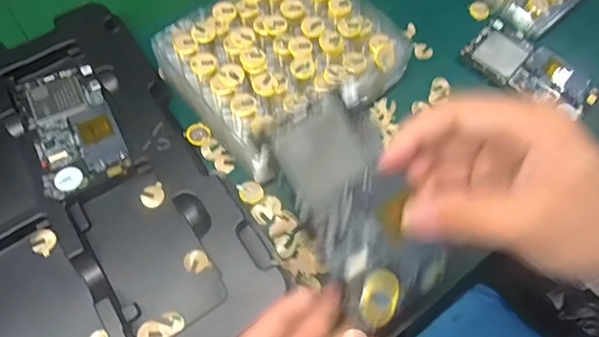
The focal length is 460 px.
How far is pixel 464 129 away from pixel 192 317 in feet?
0.756

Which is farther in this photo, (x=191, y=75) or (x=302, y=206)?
(x=191, y=75)

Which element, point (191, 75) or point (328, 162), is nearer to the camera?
point (328, 162)

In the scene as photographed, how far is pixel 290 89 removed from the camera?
37.1 cm

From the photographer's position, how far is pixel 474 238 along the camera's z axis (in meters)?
0.243

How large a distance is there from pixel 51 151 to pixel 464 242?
31.6 centimetres

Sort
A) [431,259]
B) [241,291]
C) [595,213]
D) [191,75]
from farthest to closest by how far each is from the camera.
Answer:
[191,75] → [241,291] → [431,259] → [595,213]

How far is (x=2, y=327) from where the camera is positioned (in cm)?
33.1

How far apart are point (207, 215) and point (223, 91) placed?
98 mm

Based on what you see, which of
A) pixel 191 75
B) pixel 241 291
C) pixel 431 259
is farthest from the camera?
pixel 191 75

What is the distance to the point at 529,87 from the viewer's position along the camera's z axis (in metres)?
0.429

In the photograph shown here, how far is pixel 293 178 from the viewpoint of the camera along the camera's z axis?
239mm

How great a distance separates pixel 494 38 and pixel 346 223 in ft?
1.018

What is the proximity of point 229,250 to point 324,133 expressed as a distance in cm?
14.4

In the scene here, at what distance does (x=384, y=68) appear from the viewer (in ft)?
1.266

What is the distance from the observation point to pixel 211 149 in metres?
0.398

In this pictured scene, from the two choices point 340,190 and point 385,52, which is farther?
point 385,52

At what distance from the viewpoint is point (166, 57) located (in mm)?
384

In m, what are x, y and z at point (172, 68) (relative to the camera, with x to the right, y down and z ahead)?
(-0.105, -0.083, 0.384)

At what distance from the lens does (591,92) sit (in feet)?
1.437

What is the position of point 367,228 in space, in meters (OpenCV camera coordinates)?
(0.037, 0.033, 0.253)

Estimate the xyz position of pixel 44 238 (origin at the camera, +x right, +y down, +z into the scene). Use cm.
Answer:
(-19.4, 5.3, 35.7)

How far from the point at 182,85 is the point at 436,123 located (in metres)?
0.229
